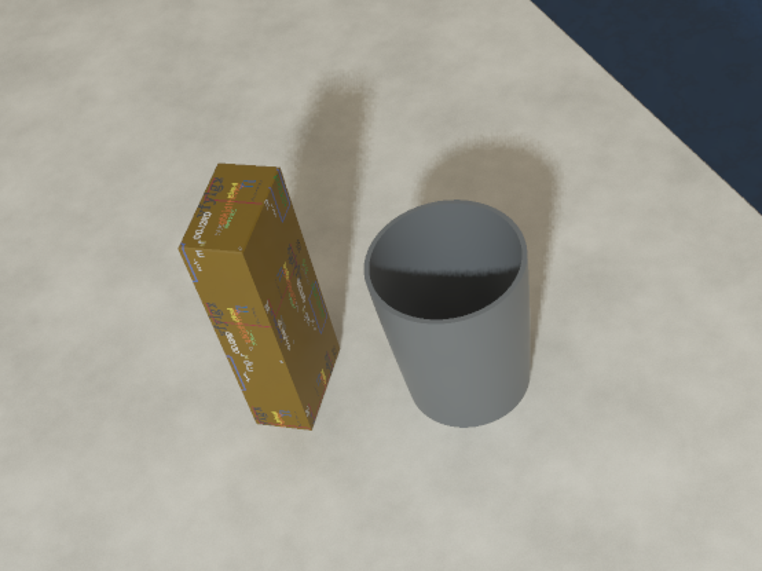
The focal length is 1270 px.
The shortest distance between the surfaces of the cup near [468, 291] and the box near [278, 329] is 41 millimetres.
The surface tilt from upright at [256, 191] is 90 degrees.
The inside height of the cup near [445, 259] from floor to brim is 104 millimetres.
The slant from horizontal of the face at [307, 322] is 90 degrees.
